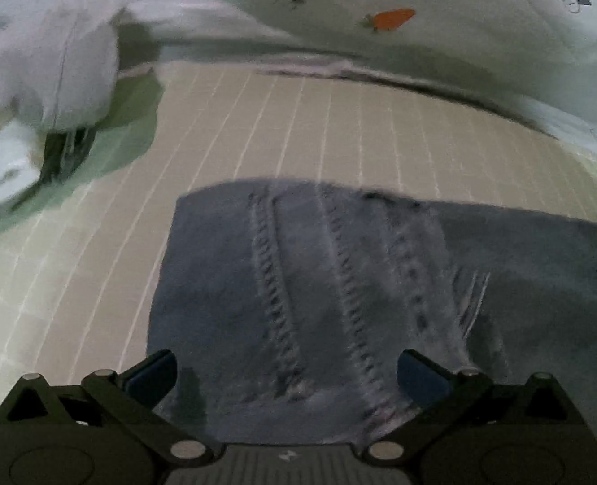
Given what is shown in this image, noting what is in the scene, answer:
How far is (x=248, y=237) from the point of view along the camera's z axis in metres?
0.19

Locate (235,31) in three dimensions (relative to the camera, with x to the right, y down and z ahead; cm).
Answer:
(-8.1, -29.7, 40.1)

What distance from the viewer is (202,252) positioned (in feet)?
0.64

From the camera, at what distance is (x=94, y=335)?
20.6cm

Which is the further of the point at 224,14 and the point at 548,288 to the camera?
the point at 224,14

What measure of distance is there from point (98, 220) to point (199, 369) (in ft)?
0.62

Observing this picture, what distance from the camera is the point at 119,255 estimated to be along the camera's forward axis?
247 millimetres

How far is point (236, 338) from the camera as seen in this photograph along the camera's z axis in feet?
0.55

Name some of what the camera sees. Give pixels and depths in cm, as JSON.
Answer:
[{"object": "checked bed sheet", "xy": [310, 127], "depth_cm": 35.6}, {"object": "carrot-print cloth", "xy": [377, 19], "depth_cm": 34.9}]

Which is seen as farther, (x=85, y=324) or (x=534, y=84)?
(x=534, y=84)

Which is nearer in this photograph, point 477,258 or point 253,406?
point 253,406

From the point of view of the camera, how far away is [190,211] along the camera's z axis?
0.737 ft

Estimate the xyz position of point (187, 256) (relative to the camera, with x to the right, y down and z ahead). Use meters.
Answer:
(-0.066, 0.008, 0.197)

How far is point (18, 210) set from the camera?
27.6 centimetres

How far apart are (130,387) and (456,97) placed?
0.51 metres

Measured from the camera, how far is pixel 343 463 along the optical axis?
0.05m

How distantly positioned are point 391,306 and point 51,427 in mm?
164

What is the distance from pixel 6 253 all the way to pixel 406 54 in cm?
52.4
